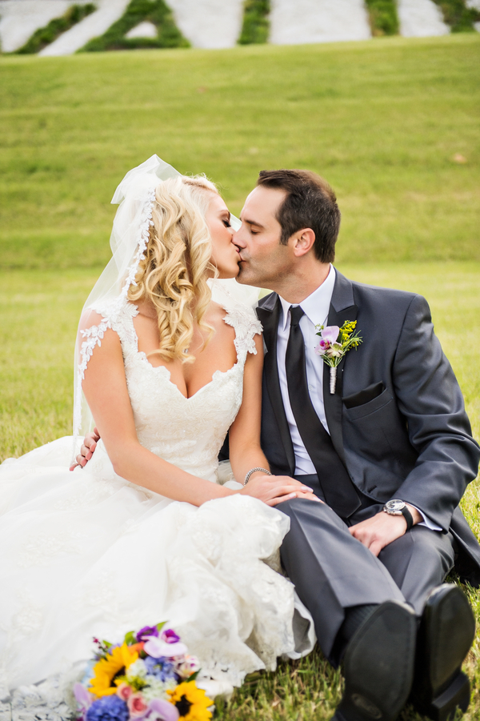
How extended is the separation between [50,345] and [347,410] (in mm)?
8079

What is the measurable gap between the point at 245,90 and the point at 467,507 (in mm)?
29930

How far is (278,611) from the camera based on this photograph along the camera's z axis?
2.35m

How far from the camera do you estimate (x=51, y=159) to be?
1022 inches

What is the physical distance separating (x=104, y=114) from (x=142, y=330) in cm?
2914

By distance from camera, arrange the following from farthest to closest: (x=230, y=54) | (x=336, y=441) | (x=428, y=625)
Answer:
(x=230, y=54) > (x=336, y=441) > (x=428, y=625)

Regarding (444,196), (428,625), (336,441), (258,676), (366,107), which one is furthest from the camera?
(366,107)

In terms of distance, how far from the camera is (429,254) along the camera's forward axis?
1880cm

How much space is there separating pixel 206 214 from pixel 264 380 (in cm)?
97

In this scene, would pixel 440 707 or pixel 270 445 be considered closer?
pixel 440 707

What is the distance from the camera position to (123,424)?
2949mm

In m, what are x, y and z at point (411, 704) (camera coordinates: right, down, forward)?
(0.62, 1.23, 2.24)

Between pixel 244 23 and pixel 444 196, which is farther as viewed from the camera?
pixel 244 23

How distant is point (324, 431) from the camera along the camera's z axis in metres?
3.28

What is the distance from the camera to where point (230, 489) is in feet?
9.74

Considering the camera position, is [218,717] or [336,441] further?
[336,441]

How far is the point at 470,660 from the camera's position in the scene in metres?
2.55

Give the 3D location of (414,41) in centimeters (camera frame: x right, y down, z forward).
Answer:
(937, -1718, 3366)

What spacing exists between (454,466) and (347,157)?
2357 cm

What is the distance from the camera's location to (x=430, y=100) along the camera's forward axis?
93.8 feet

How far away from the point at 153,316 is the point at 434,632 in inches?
76.8

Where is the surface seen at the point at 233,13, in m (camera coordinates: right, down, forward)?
(-0.42, -21.29, 38.34)

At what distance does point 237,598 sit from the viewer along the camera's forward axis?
2.37 meters
